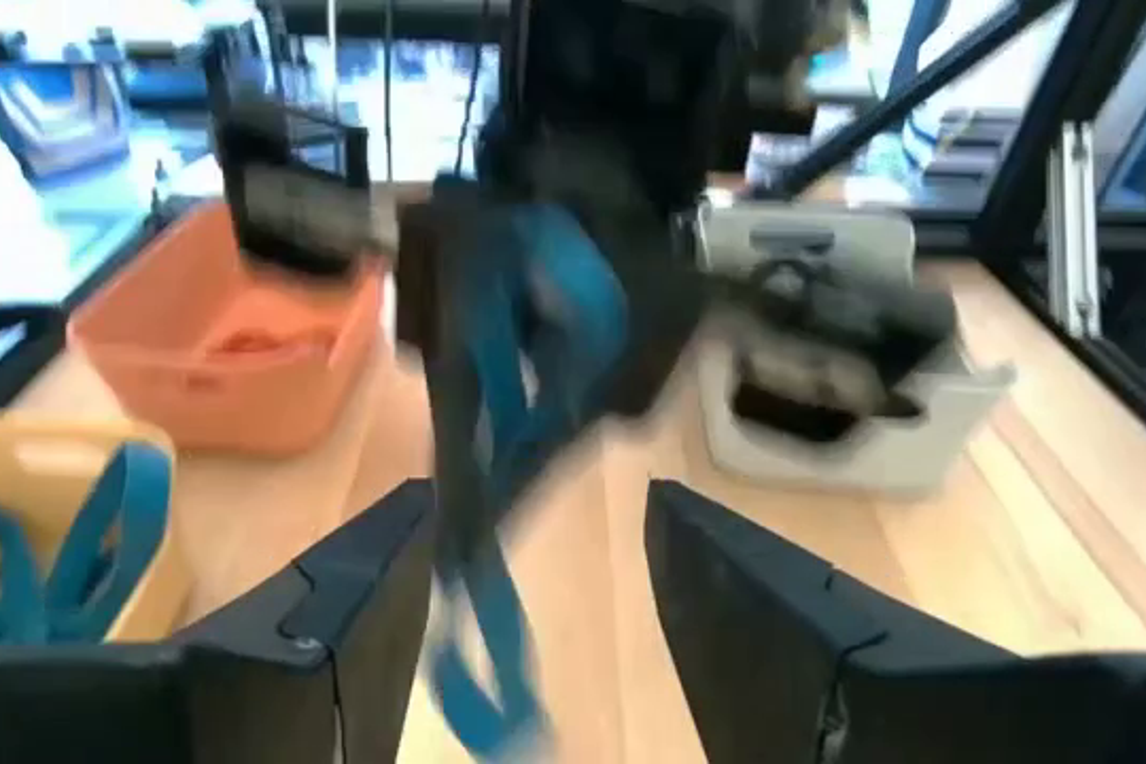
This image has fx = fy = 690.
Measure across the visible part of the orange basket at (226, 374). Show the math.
Actual size ≈ 15.9 cm
Opposite edges: (117, 276), (347, 391)
Size in pixels = √((347 - 117)² + (391 - 276)²) = 257 px
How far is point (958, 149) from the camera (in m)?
2.516
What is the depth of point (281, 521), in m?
0.366
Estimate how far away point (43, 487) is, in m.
0.326
